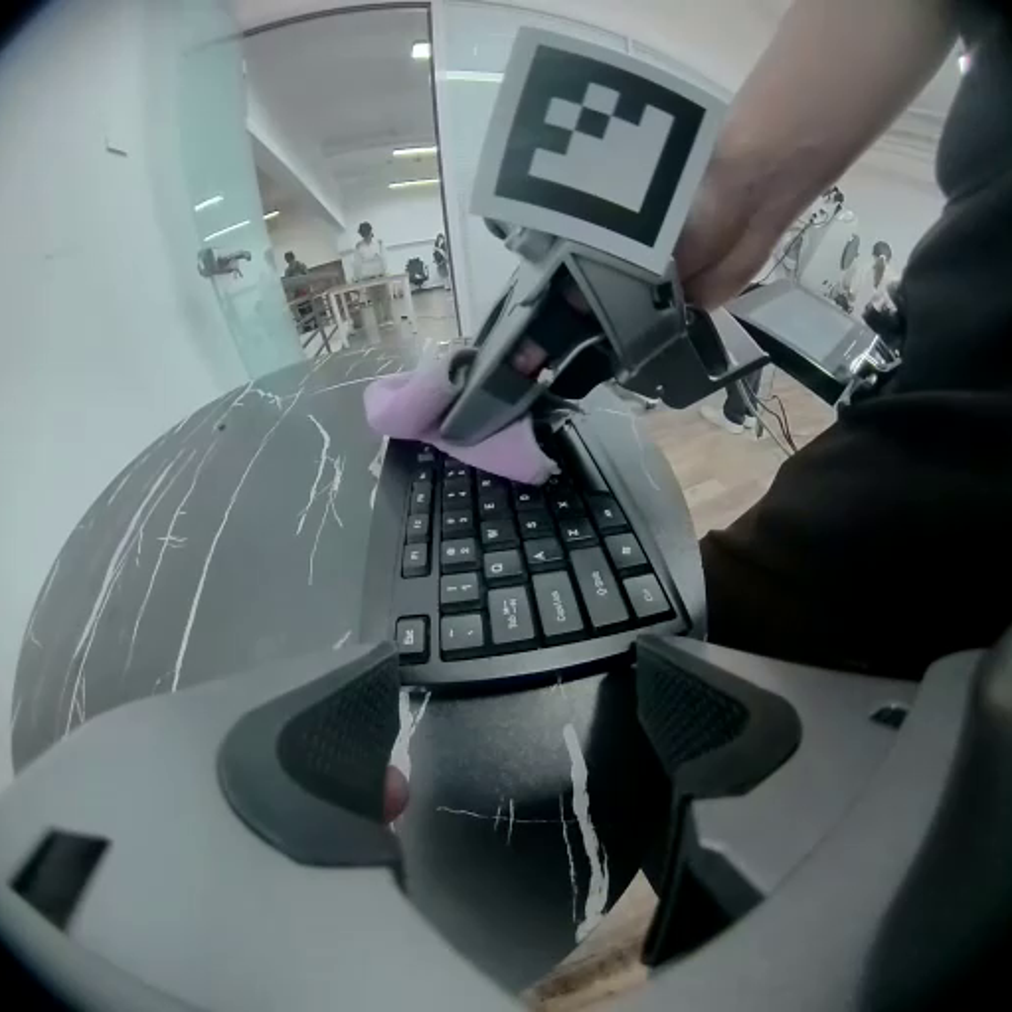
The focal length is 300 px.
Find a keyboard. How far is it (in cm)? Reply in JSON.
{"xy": [512, 582], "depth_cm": 12.4}
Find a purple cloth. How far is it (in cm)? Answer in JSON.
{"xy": [406, 406], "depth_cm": 15.7}
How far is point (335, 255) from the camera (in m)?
2.88
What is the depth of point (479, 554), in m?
0.13
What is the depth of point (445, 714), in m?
0.10
